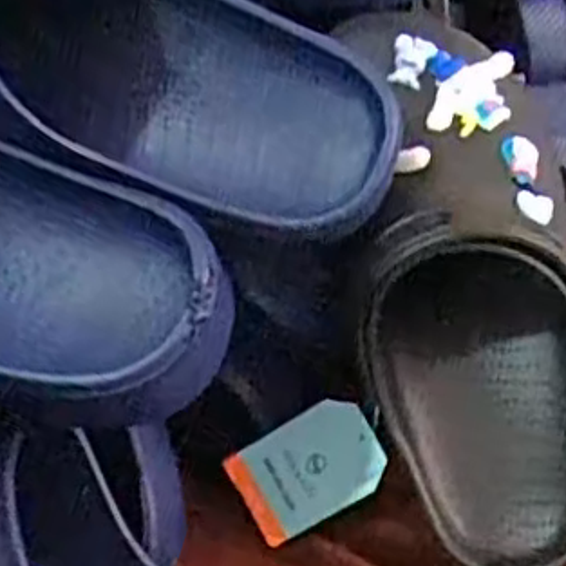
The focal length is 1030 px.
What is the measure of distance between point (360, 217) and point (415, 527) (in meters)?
0.166

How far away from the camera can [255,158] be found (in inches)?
17.74

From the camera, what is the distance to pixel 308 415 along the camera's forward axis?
0.505 metres

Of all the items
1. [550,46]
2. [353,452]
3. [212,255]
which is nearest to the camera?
[212,255]

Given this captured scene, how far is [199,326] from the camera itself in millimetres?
370

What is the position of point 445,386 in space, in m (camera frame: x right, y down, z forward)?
(0.078, 0.049, 0.490)

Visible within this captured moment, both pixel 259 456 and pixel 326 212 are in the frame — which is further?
pixel 259 456

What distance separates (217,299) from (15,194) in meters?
0.096

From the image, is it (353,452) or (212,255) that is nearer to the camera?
(212,255)

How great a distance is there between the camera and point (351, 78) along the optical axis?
430mm

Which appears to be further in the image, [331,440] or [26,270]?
[331,440]

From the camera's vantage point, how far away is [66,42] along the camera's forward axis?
1.444ft

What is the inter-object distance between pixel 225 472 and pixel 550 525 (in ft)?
0.539

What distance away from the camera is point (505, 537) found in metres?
0.468

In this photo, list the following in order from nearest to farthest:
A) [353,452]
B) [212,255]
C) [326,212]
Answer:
[212,255] → [326,212] → [353,452]

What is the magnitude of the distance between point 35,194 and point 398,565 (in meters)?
0.248

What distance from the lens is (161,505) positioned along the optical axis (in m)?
0.468

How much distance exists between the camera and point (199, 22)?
434 millimetres

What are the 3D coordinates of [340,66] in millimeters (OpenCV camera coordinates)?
(24, -89, 429)

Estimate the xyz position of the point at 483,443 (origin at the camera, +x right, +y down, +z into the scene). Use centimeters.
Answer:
(9.6, 7.7, 48.4)

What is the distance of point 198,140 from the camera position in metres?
0.453

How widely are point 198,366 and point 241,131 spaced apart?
0.119 metres

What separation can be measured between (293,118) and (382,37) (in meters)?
0.098
